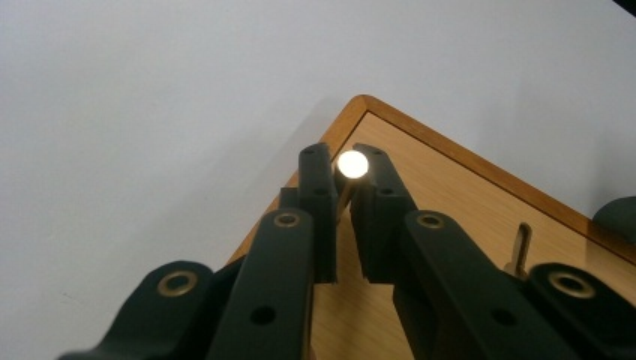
The distance of the round-headed pin @ (x=353, y=164) from the point at (x=69, y=285) is about 10 centimetres.
Comparing the point at (x=315, y=162) with the point at (x=68, y=74), the nearer to the camera is the point at (x=315, y=162).
Between the point at (x=128, y=168) and the point at (x=578, y=221), the one that lies farther from the camera is the point at (x=578, y=221).
The z-distance from the camera to the round-headed pin @ (x=353, y=164) is 10 centimetres.
Weighing the point at (x=363, y=123) against the point at (x=69, y=285) for camera distance, the nearer is the point at (x=69, y=285).
The point at (x=483, y=179) is at a depth of 14 centimetres.
